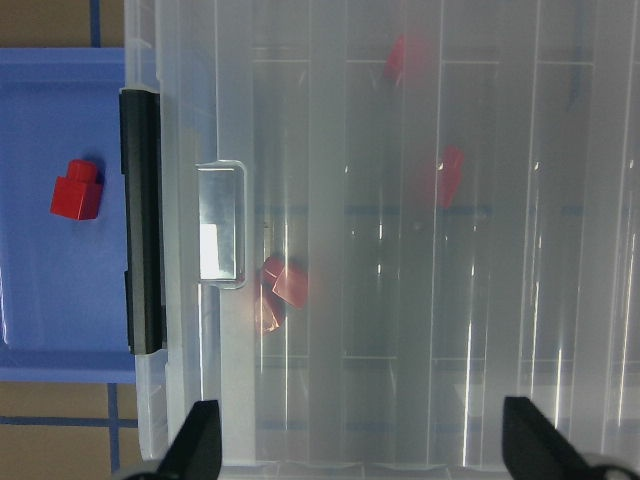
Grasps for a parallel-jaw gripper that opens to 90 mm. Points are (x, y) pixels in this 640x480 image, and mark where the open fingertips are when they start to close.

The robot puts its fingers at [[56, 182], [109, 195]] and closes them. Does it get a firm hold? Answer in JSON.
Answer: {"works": true}

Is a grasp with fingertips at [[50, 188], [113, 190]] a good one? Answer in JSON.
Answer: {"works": true}

